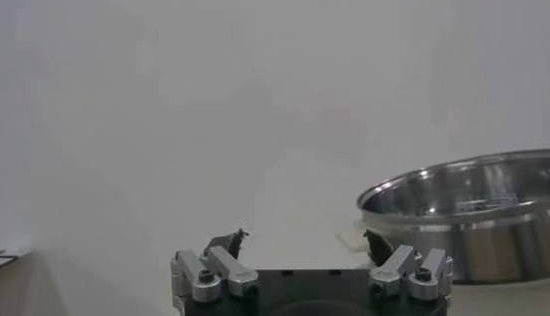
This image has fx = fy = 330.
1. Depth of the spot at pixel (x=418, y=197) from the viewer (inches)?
20.7 inches from the camera.
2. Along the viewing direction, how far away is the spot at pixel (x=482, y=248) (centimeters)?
It's about 29.5 centimeters away.
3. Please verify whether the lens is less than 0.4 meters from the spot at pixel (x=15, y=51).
no
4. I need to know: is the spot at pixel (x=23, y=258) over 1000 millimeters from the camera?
no
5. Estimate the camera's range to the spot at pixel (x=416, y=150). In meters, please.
About 0.727 meters from the camera.
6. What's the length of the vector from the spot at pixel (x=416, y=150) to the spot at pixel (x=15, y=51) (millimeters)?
Estimated: 859 millimeters.
